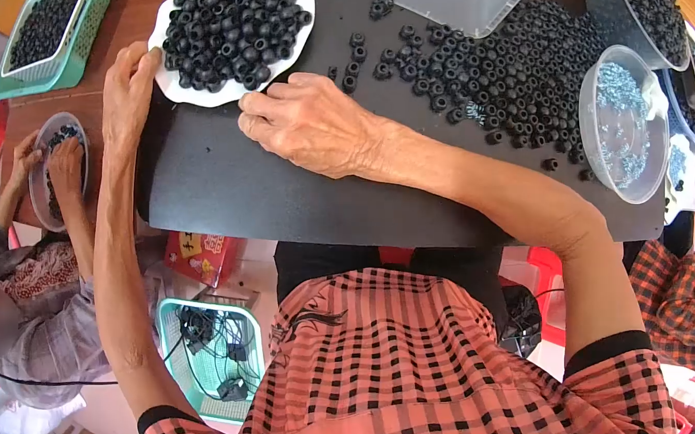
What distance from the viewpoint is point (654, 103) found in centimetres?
31.5

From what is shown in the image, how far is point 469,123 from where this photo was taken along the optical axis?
31.9 cm

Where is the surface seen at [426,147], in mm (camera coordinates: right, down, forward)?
(64, -57, 251)

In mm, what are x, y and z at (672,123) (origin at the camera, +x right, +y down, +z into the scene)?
(702, -195, 400)

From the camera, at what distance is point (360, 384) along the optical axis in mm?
240

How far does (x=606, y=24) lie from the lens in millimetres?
296

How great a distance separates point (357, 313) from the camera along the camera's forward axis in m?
0.360

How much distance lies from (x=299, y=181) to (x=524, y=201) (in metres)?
0.248

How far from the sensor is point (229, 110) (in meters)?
0.290

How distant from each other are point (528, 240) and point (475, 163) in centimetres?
9.2

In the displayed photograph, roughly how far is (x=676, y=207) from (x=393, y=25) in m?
0.797

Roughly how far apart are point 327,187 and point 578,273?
287 mm

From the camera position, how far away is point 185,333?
83.1 centimetres

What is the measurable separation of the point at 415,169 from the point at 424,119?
0.348 feet

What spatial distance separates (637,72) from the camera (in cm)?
31.1

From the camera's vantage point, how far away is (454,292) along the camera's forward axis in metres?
0.426

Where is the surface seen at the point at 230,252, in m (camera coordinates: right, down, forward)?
(-0.375, 0.117, 0.964)
